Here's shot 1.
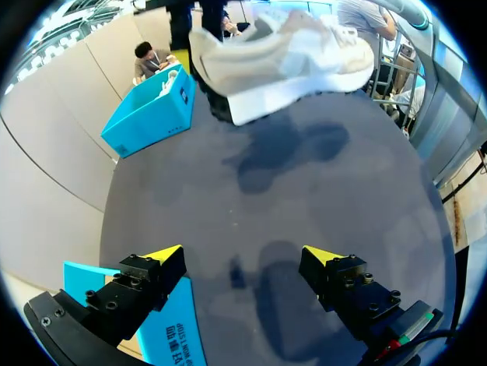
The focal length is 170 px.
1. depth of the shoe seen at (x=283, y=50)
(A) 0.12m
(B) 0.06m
(A)
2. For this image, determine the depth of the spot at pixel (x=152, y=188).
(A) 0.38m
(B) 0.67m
(A)
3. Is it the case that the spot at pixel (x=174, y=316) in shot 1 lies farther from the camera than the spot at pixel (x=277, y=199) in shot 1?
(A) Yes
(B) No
(B)
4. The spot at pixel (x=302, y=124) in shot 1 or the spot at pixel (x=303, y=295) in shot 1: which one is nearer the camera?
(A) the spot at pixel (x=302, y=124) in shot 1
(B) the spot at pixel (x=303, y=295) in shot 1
(B)
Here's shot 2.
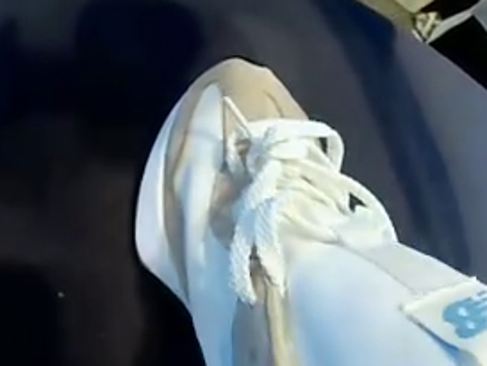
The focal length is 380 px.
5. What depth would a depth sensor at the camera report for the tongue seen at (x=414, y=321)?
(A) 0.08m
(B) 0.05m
(A)
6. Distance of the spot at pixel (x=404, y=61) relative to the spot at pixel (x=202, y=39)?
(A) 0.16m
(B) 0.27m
(B)
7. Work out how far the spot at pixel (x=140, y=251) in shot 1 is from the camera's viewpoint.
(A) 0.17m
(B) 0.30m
(B)
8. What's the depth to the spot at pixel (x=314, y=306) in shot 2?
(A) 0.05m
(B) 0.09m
(B)
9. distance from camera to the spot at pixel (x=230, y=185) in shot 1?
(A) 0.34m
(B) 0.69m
(A)
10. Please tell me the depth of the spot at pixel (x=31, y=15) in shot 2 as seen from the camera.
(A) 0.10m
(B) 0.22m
(B)
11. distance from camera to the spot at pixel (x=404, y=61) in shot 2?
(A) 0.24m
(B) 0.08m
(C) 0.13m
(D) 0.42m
(D)
